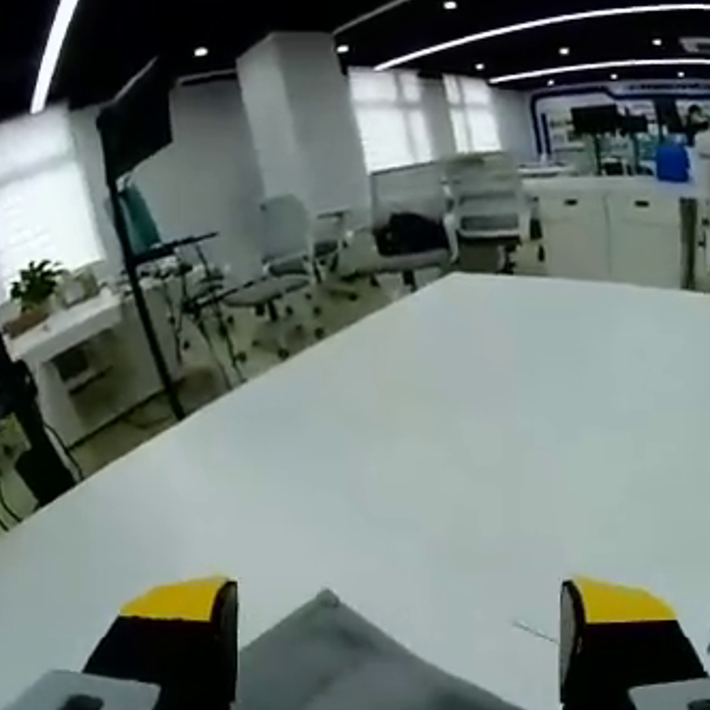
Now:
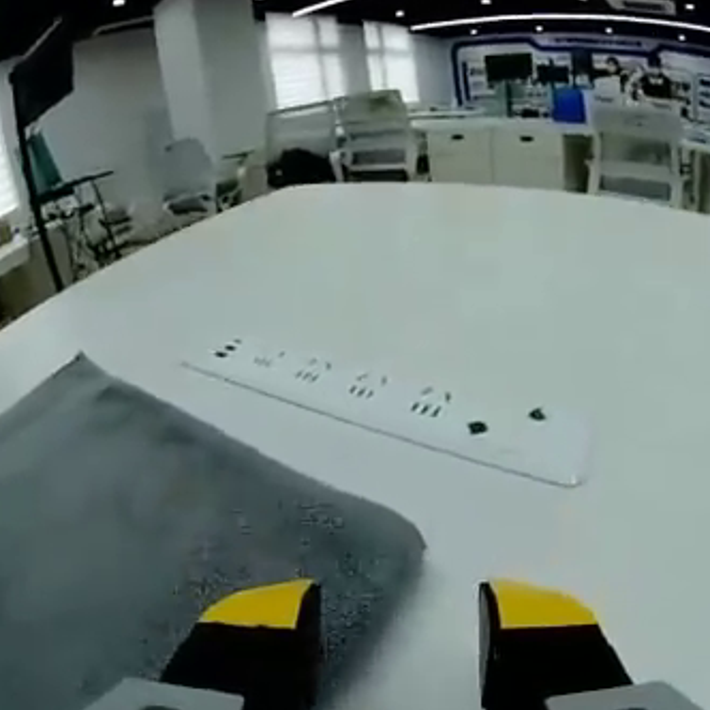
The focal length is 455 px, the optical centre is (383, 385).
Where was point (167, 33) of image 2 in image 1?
[253, 86]
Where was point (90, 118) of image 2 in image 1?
[174, 170]
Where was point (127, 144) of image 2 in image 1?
[217, 199]
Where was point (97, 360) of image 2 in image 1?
[349, 592]
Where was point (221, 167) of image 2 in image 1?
[317, 227]
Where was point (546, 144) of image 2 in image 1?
[661, 209]
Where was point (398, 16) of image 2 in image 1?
[478, 68]
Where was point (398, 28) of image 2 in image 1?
[478, 81]
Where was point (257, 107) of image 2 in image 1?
[349, 165]
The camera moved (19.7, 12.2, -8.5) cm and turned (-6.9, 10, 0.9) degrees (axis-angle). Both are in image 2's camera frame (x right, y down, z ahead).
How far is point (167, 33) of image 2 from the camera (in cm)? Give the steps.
Same point in image 1: (253, 86)
Lens distortion: too large to triangulate
Estimated depth ≈ 306.7 cm
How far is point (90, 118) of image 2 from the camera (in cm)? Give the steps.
Same point in image 1: (174, 170)
Lens distortion: too large to triangulate
Estimated depth ≈ 330.9 cm
